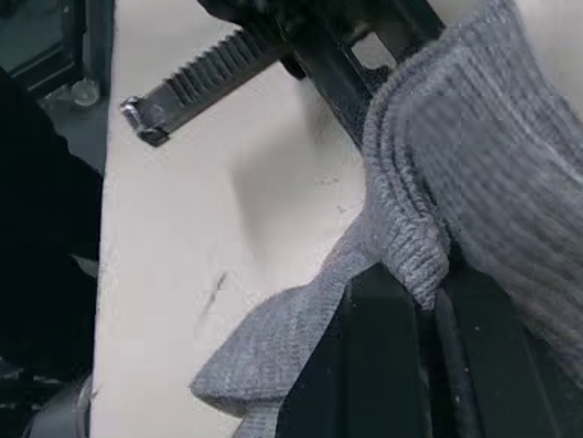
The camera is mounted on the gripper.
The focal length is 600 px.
What depth would a depth sensor at the camera report for pixel [347, 368] (millimetres)?
About 66 millimeters.
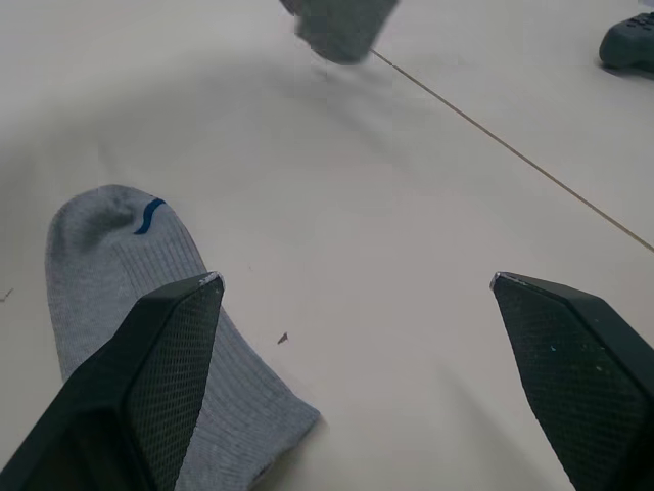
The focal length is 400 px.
What depth would a depth sensor at the camera report for pixel [149, 191] (millimetres)?
About 258 millimeters.
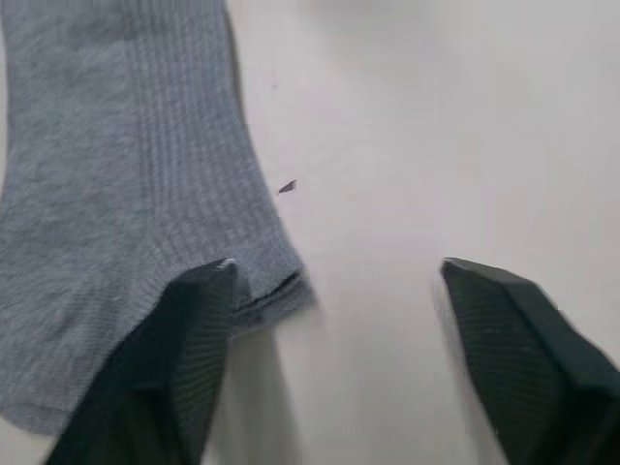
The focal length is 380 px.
What depth would a depth sensor at the camera report for pixel [315, 153] (millimetres)?
About 141 millimeters.
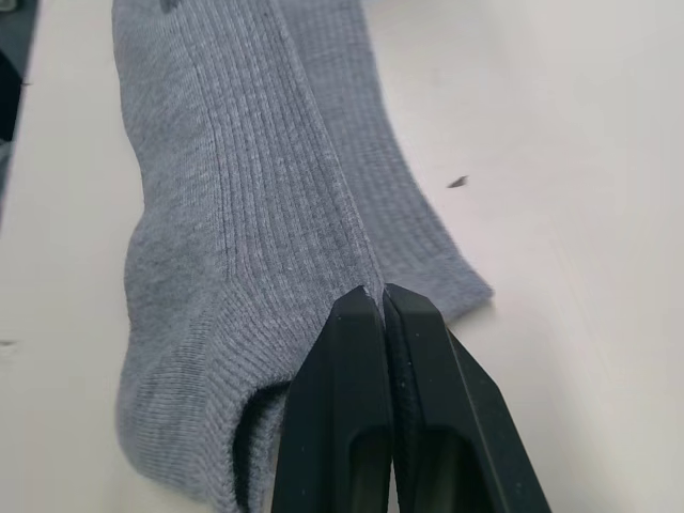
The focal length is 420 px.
What depth would a depth sensor at the camera report for pixel [325, 243] (millimetres)?
About 110 millimeters.
